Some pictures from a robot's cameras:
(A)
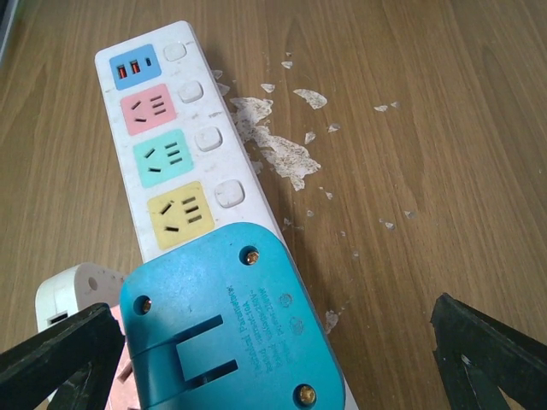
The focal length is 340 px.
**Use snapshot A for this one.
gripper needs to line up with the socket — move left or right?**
Left.

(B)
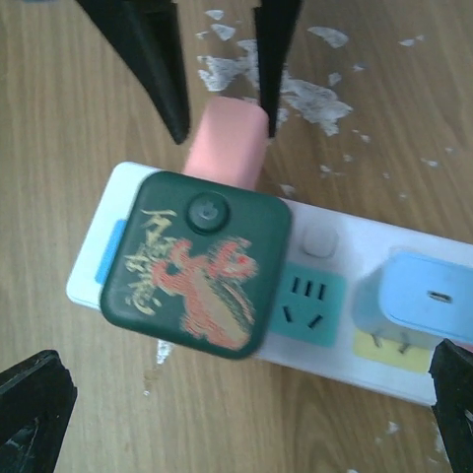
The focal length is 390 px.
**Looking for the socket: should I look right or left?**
Right.

